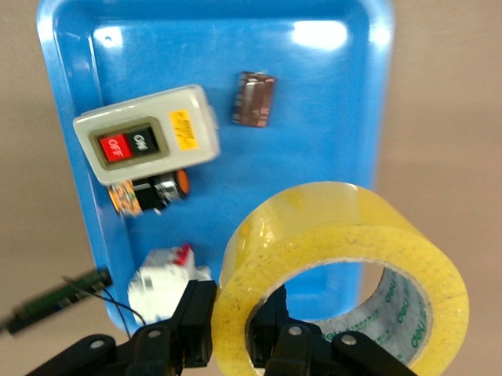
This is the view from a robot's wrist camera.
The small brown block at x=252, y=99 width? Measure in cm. About 2.8 centimeters across.
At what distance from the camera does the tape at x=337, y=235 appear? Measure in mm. Around 107 millimeters.
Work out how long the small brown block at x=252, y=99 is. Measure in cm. My estimate is 4.4 centimeters.
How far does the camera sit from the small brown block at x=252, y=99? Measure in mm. 246 millimeters, roughly.
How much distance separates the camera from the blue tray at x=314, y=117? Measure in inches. 10.9 inches or so.
